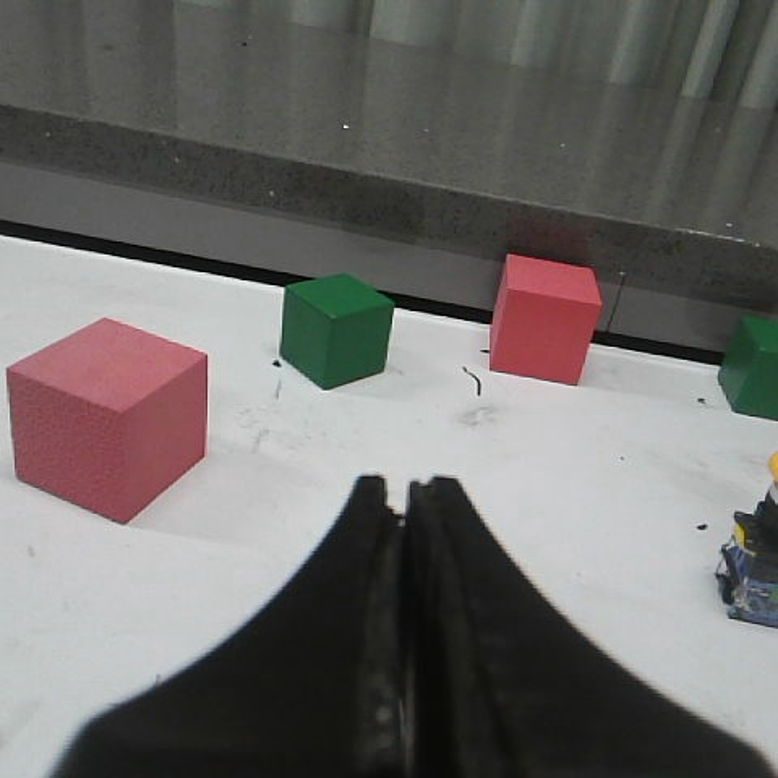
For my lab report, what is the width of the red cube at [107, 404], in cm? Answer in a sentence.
The physical width of the red cube at [107, 404] comes out to 9.2 centimeters.
